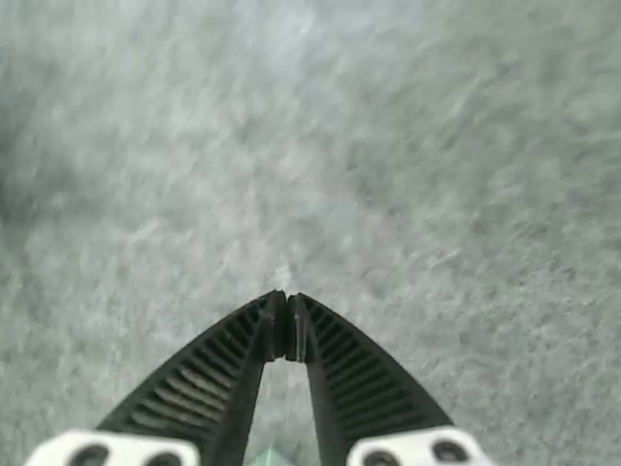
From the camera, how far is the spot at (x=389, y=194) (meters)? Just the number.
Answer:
0.162
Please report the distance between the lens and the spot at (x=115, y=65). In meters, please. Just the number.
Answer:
0.152
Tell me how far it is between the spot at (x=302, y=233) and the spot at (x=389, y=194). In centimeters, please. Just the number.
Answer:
3.6
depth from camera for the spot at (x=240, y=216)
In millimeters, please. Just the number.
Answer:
166
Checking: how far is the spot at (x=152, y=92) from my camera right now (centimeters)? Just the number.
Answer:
15.4
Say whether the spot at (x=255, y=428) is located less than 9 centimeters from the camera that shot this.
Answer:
No
